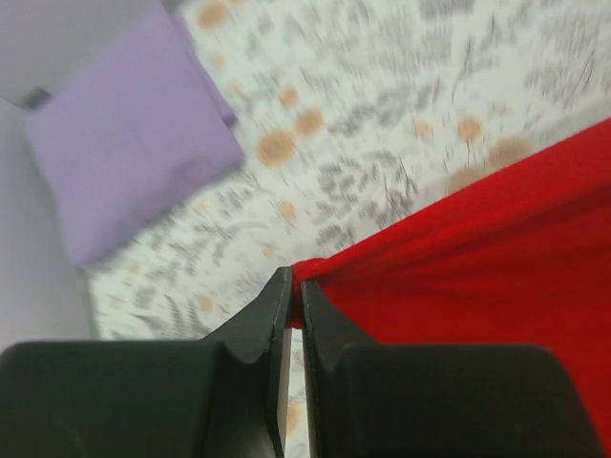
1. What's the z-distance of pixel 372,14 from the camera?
367 mm
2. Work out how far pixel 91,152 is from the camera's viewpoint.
408 mm
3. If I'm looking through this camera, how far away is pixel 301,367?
311 mm
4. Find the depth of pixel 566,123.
288 mm
